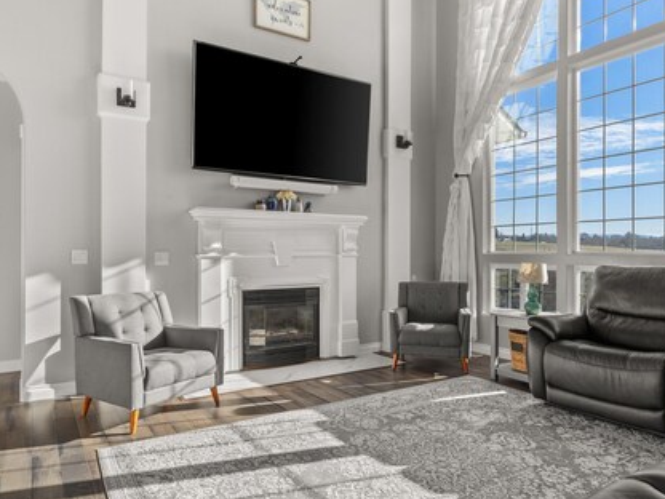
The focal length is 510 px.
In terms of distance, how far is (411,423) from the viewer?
3.35 metres

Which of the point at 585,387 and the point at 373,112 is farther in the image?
the point at 373,112

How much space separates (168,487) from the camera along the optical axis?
2458mm

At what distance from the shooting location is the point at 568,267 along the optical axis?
16.3ft

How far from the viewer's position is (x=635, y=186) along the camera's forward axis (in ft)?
14.9

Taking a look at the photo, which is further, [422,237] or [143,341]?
[422,237]

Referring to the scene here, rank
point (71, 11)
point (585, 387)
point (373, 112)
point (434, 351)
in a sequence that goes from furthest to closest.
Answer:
point (373, 112) > point (434, 351) > point (71, 11) > point (585, 387)

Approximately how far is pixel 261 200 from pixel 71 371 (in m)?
2.22

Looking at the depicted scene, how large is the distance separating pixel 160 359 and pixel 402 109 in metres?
3.96

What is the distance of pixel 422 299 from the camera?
5.24 metres

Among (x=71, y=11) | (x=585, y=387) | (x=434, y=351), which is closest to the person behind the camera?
(x=585, y=387)

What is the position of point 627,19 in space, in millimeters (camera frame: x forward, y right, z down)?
(4603, 2637, -2051)

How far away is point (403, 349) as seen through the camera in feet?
16.0

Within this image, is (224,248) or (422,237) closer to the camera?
(224,248)

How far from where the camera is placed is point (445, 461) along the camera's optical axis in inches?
108

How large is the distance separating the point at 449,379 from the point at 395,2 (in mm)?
4244

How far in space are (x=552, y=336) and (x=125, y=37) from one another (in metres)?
4.12

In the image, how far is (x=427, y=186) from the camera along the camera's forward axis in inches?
249

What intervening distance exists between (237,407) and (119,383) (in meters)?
0.90

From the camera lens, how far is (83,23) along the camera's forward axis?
4107mm

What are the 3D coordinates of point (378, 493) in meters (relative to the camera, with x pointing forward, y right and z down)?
(2.38, 0.21, 1.13)

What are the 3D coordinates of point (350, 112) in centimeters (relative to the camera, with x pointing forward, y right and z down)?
(547, 19, -146)

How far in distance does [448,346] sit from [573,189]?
1.95 metres
